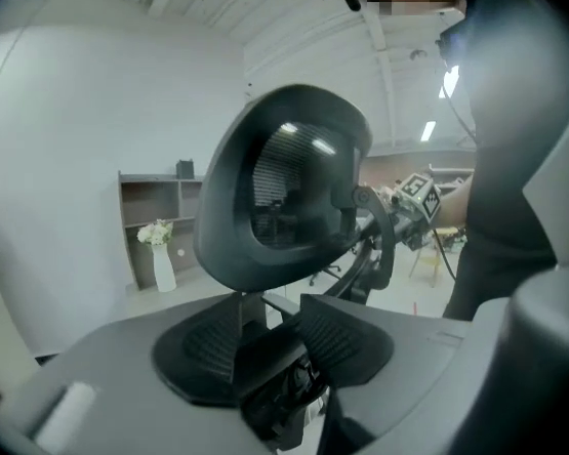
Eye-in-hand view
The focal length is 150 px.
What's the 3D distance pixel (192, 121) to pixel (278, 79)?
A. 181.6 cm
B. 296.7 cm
A
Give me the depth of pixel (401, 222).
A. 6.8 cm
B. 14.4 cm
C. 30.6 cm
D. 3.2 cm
C
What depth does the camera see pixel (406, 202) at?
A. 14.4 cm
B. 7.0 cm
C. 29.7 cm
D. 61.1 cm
C
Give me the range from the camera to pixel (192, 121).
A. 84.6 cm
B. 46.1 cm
A
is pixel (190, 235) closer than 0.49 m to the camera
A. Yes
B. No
B
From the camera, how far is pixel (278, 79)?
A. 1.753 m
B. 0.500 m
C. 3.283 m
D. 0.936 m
A
